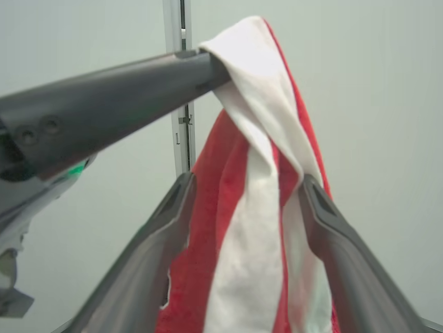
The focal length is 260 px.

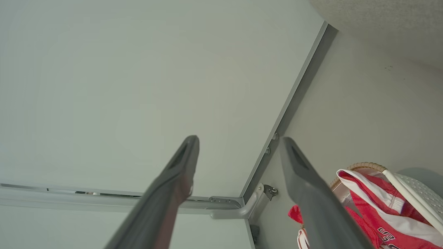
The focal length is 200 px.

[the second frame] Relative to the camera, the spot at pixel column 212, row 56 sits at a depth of sixty-five centimetres.
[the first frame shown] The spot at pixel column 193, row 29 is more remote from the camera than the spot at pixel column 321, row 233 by sixty-five centimetres.
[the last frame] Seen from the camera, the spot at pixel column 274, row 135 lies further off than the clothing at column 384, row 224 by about fifty-eight centimetres.
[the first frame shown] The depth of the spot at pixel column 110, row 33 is fifty-six centimetres.
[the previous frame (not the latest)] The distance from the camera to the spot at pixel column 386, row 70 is forty-nine centimetres.
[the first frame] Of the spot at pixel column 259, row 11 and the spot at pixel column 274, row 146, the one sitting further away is the spot at pixel column 259, row 11.
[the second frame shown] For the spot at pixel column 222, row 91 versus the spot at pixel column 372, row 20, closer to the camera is the spot at pixel column 372, row 20.
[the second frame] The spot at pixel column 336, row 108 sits sixty-two centimetres from the camera.
